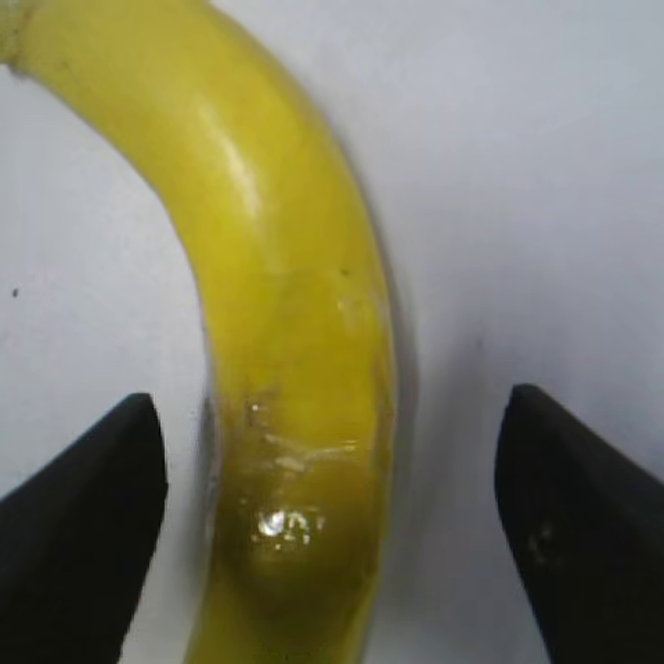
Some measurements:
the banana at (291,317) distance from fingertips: 27 mm
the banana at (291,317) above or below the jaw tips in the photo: above
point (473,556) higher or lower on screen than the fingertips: lower
